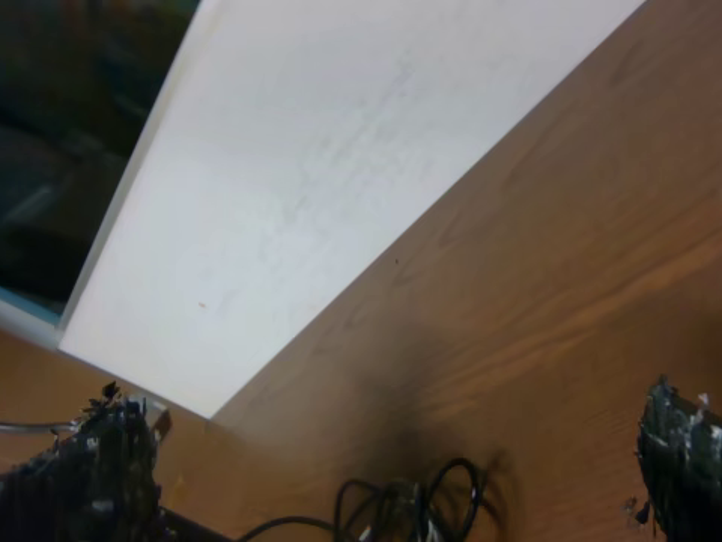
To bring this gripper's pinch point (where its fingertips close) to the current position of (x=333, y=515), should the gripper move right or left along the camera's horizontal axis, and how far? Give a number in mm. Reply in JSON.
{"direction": "left", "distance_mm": 30}

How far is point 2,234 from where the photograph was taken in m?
0.85

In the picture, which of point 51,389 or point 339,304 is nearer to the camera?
point 339,304

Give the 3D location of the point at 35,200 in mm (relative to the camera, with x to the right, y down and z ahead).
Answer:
(-513, -111, 792)

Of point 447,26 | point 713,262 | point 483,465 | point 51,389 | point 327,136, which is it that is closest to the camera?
point 713,262

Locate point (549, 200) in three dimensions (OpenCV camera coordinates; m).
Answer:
(0.166, -0.062, 0.420)

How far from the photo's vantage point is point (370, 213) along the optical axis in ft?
2.23

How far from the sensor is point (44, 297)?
93.5cm

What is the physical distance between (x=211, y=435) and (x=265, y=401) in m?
0.26

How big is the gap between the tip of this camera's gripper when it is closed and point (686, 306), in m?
0.23

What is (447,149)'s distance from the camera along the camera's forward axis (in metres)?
0.60

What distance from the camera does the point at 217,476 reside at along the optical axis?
835 mm

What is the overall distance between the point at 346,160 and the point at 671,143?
393 mm

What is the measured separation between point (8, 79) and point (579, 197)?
28.88 inches

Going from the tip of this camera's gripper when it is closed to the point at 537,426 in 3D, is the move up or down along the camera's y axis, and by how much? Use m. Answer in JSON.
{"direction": "down", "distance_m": 0.062}

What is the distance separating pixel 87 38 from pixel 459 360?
1.942 ft

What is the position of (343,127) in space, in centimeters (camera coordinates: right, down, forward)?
(-2.0, -17.9, 61.0)

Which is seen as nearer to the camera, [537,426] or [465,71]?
[537,426]

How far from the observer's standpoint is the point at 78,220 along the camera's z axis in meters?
0.80

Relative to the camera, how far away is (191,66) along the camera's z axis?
23.53 inches

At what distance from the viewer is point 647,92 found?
1.252 ft

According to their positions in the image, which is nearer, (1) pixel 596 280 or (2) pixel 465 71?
(1) pixel 596 280

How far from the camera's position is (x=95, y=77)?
2.116ft

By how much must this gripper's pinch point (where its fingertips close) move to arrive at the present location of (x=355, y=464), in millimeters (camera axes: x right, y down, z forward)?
(-9, 148, 367)

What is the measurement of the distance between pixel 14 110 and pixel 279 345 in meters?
0.53

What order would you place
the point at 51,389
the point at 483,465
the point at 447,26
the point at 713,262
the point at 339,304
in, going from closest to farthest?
the point at 713,262 → the point at 483,465 → the point at 447,26 → the point at 339,304 → the point at 51,389

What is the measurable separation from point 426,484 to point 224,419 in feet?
2.35
